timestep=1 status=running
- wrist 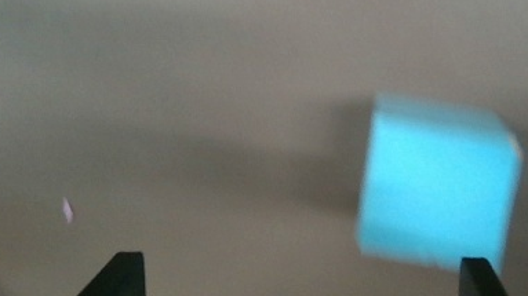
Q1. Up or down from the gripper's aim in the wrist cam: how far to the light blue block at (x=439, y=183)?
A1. Up 0.014 metres

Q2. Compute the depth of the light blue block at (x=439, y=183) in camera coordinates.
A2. Approx. 0.223 metres

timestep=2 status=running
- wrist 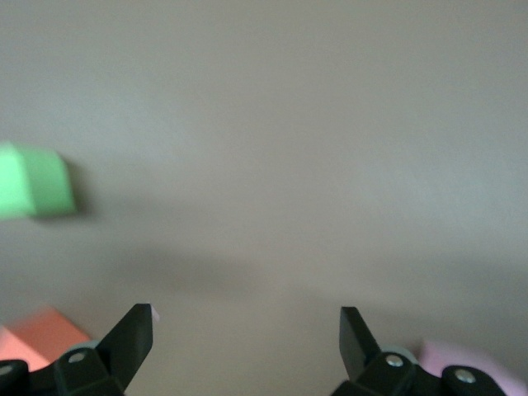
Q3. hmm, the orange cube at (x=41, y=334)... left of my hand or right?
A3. Left

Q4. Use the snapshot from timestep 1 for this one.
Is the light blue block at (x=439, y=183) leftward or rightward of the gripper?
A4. Right

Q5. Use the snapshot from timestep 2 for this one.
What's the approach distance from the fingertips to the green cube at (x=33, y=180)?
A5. Approx. 0.149 metres

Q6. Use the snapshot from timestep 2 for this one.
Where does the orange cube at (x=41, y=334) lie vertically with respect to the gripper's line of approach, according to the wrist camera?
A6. Down 0.090 metres

